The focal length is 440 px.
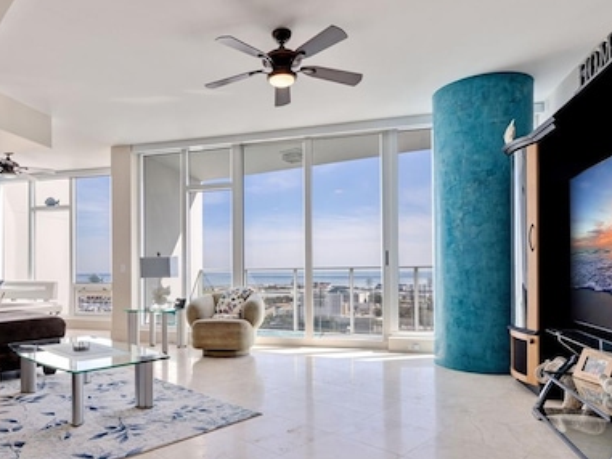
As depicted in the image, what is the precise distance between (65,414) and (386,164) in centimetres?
457

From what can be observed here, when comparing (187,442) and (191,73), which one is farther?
(191,73)

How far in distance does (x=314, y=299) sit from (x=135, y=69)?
138 inches

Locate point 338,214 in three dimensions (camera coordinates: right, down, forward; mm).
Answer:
(386, -174, 6053)

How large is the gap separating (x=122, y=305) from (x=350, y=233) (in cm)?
351

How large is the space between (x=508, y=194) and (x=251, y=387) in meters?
2.99

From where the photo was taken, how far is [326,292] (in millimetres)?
5982

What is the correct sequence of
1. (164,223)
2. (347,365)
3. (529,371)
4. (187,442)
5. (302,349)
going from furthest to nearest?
1. (164,223)
2. (302,349)
3. (347,365)
4. (529,371)
5. (187,442)

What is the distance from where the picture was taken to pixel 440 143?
4.82 m

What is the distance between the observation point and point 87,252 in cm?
749

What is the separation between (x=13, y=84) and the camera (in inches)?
163

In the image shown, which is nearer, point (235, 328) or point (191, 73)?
point (191, 73)

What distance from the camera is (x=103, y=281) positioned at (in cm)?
738

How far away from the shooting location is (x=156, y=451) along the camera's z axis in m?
2.28

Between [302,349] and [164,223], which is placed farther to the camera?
[164,223]

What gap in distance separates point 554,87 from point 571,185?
1.81 m

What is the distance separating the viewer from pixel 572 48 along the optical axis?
4.15 m

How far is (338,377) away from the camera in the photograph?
410 cm

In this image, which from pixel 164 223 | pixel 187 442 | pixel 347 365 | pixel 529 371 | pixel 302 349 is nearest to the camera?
pixel 187 442

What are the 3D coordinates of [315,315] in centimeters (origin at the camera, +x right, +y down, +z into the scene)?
(10, 119, 596)

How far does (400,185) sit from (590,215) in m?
2.79

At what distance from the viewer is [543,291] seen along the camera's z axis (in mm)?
3724

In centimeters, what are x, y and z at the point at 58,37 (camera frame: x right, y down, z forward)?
(-194, -148, 337)
